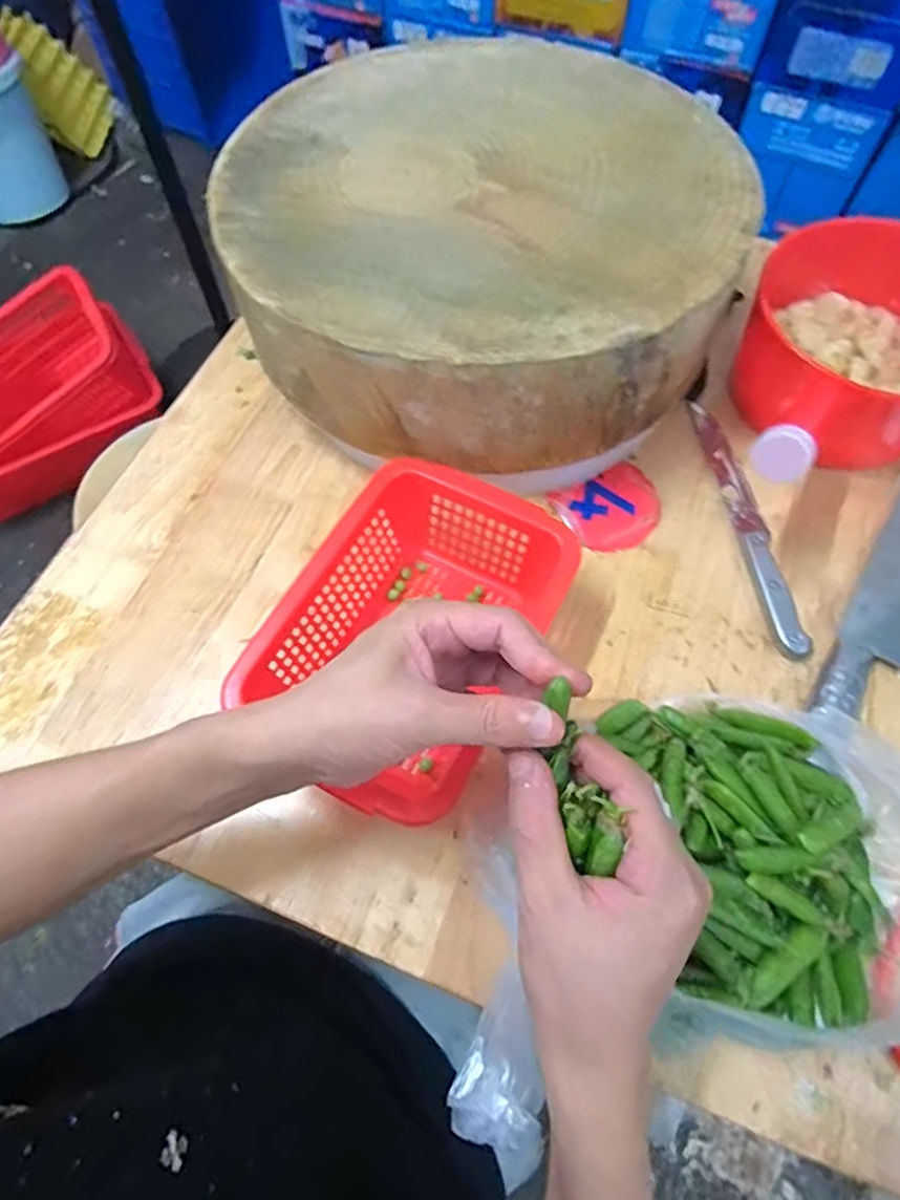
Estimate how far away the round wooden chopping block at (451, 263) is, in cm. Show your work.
Opposite edges: (208, 232), (760, 232)
Real size parallel to the image plane ≈ 45.9 cm
Size in pixels = 760 − 208 = 552 px
Focal length ≈ 640 px
Depth = focal length × real size / size in pixels = 640 × 45.9 / 552 = 53.2 cm
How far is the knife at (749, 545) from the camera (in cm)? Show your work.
Opposite edges: (698, 403), (798, 661)
Real size parallel to the image plane ≈ 22.7 cm
Size in pixels = √((798 − 698)² + (661 − 403)²) = 277 px
Depth = focal length × real size / size in pixels = 640 × 22.7 / 277 = 52.4 cm
